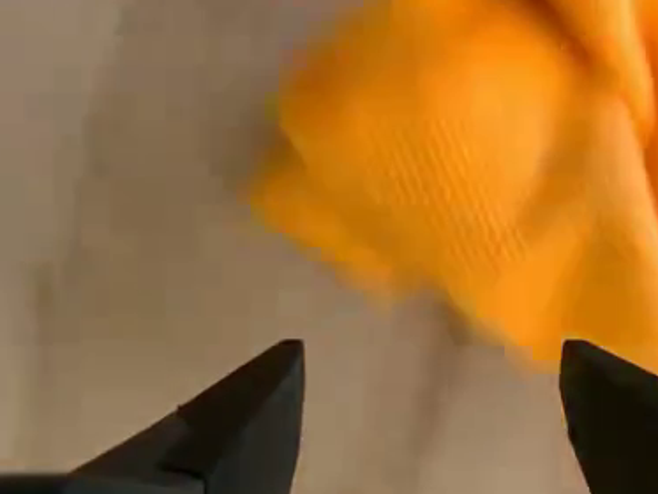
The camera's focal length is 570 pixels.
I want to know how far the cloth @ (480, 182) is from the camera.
12.1 cm.
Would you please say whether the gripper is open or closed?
It's open.
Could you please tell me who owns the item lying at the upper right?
The photo can't show who owns it.
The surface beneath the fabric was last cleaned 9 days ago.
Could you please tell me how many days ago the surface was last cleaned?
9 days ago.
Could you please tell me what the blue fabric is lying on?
The fabric is orange, not blue; it's on a brownish-grey surface.
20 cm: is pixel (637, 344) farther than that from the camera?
No.
